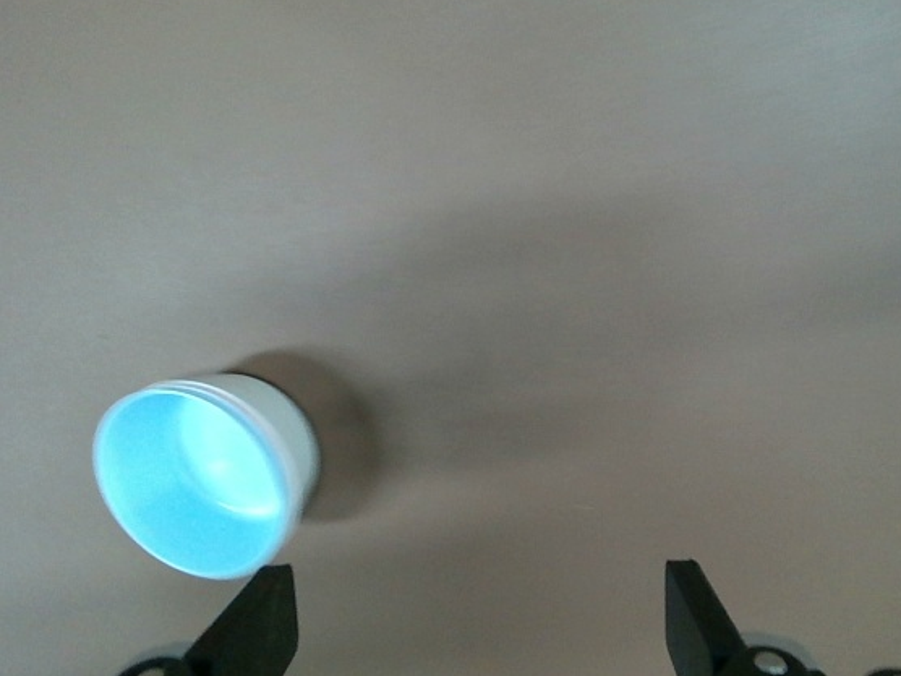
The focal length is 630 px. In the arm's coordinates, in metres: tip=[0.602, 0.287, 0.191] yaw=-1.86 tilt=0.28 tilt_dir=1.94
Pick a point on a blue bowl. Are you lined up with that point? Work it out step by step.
Blue bowl: pixel (190, 480)
Going straight down, the gripper lands at: (579, 352)
Offset right in the image ≈ -0.237 m
Offset up in the image ≈ -0.086 m
Image right, in the arm's axes = (cos(yaw), sin(yaw)) = (cos(-1.86), sin(-1.86)) = (-0.285, -0.958)
Image up, in the arm's axes = (-sin(yaw), cos(yaw)) = (0.958, -0.285)
Move = offset right × image right + offset up × image up = -0.237 × (-0.285, -0.958) + (-0.086) × (0.958, -0.285) = (-0.015, 0.252) m
New position = tip + move = (0.602, 0.287) + (-0.015, 0.252) = (0.587, 0.539) m
Distance to move = √((-0.015)² + 0.252²) = 0.252 m
Lined up (within 0.02 m)? 0.252 ≥ 0.02, so no
